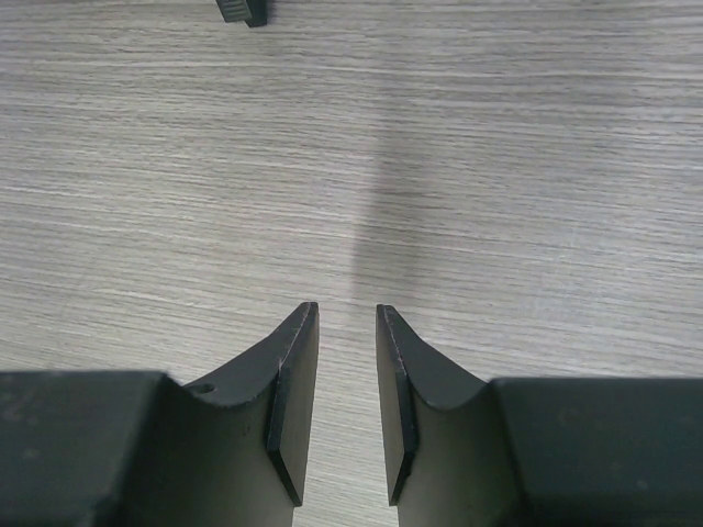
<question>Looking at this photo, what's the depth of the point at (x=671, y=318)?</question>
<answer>0.18 meters</answer>
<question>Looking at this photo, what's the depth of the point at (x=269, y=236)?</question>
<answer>0.21 meters</answer>
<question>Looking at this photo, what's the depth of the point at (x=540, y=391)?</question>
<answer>0.03 meters</answer>
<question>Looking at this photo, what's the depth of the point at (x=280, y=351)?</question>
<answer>0.10 meters</answer>
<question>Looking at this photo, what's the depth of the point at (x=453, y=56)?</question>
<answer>0.18 meters</answer>
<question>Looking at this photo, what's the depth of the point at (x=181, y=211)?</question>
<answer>0.22 meters</answer>
